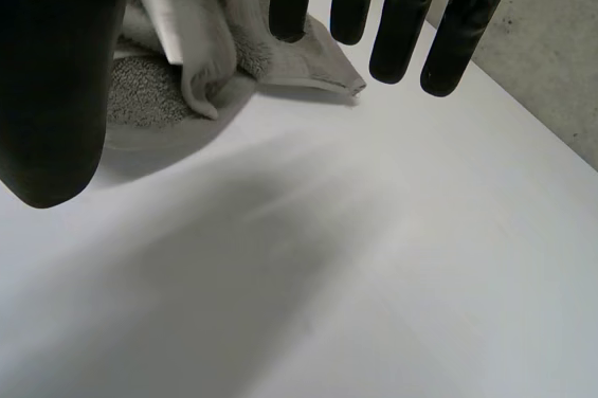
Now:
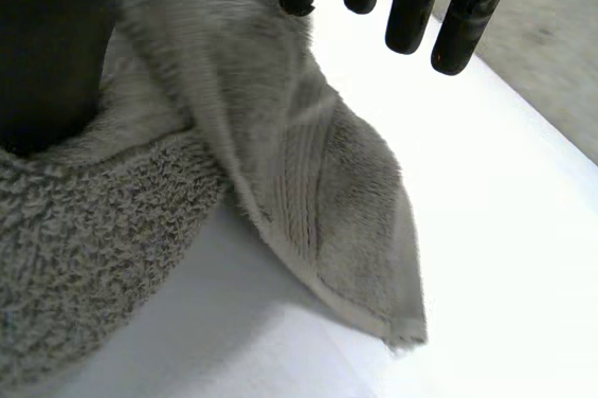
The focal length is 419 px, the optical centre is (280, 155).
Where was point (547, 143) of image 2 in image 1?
[512, 116]
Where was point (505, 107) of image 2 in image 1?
[475, 86]
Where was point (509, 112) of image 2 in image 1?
[478, 90]
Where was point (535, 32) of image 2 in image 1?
[501, 23]
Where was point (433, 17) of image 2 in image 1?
hidden
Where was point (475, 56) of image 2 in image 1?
hidden
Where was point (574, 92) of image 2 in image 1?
[536, 73]
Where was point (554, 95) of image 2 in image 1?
[520, 77]
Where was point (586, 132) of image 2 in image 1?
[548, 108]
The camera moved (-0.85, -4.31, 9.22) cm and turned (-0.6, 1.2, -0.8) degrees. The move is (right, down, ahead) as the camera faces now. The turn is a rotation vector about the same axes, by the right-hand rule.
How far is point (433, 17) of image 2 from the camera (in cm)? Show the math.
In image 1: hidden, so can't triangulate
Estimated depth ≈ 61.7 cm
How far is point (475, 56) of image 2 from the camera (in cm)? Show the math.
In image 1: hidden, so can't triangulate
Estimated depth ≈ 59.4 cm
